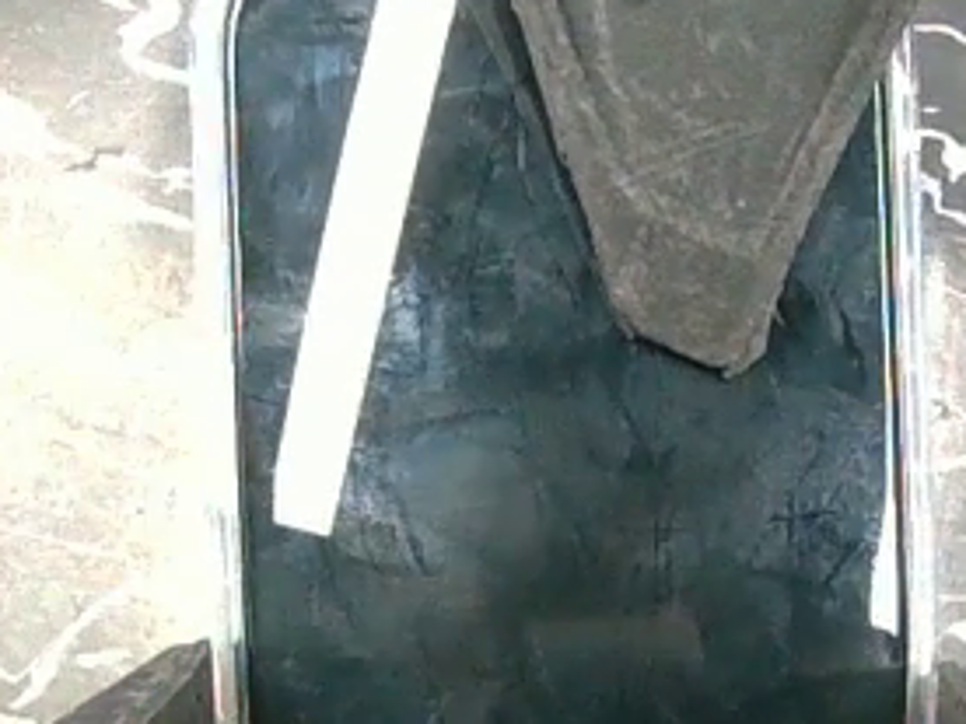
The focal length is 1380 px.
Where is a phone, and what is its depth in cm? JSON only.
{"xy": [575, 662], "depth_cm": 14.2}
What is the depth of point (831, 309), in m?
0.140
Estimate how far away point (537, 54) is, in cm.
12.7
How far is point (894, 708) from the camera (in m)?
0.143
